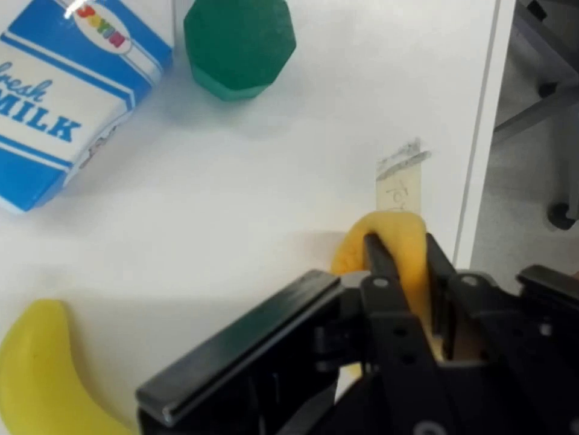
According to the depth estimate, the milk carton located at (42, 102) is 0.15m from the camera.
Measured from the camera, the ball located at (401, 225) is 0.16m away.
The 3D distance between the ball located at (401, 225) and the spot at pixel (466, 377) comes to 0.08m.
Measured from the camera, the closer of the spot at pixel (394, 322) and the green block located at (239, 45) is the spot at pixel (394, 322).
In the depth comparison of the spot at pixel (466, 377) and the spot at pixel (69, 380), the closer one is the spot at pixel (466, 377).
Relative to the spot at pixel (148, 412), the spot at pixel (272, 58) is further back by 0.09m.
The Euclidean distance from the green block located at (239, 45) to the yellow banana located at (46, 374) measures 0.15m.
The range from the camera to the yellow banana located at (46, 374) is 0.19m.
